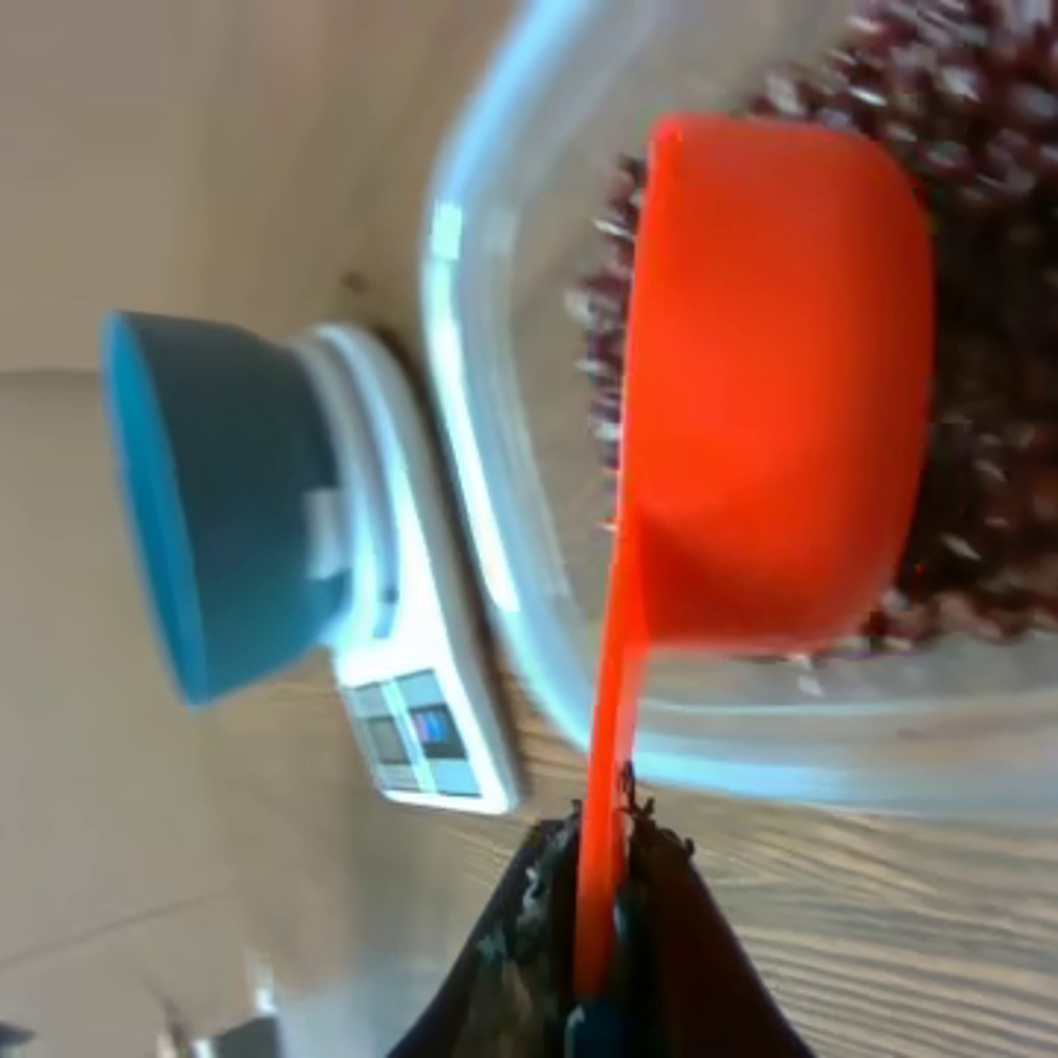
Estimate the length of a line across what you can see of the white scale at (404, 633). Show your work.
Real span ≈ 21.4 cm
Edge pixels: (329, 323), (439, 807)
Span in pixels = sqrt((439 - 329)^2 + (807 - 323)^2) = 496 px
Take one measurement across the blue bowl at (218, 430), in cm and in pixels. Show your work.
Real span ≈ 13.9 cm
Edge pixels: (195, 320), (273, 670)
Span in pixels = sqrt((273 - 195)^2 + (670 - 320)^2) = 359 px
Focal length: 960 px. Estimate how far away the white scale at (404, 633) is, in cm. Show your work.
Depth = focal length * real span / span in pixels = 960 * 21.4 / 496 = 41.4 cm
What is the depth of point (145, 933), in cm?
105.3
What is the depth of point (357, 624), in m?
0.396
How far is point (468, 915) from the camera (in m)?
0.457
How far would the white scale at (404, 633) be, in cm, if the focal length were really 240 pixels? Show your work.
Depth = focal length * real span / span in pixels = 240 * 21.4 / 496 = 10.4 cm
